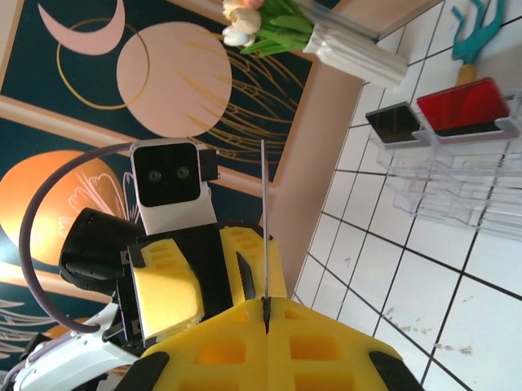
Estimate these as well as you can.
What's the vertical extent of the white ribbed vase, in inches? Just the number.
7
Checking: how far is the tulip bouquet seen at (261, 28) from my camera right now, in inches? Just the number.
20
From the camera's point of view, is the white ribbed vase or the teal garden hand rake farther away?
white ribbed vase
